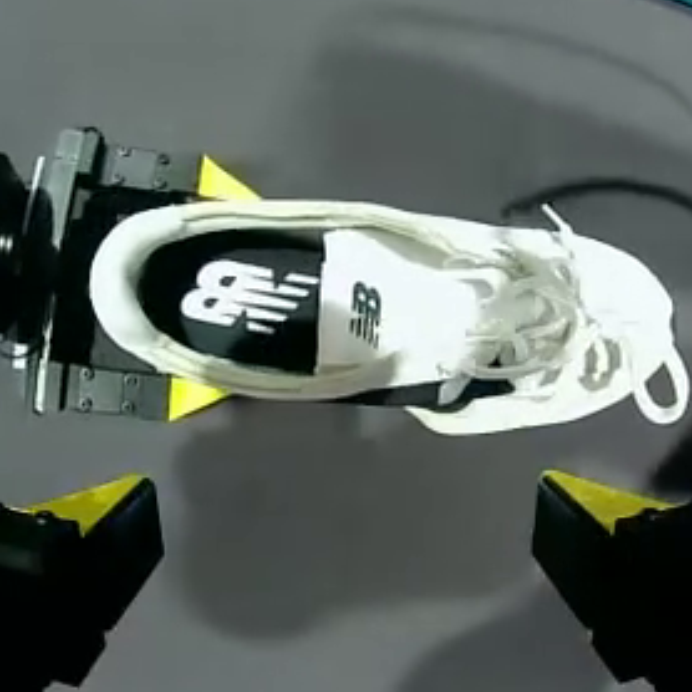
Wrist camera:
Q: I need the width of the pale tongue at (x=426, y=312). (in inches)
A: 2.5 in wide.
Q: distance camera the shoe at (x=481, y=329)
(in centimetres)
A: Roughly 21.5 cm from the viewpoint.
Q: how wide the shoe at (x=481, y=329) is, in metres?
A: About 0.077 m, judging by the image.
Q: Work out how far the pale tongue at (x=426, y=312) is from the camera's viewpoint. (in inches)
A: About 8.4 in.
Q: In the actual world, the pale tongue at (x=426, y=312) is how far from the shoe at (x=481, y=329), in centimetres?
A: Roughly 2.5 cm in a straight line.
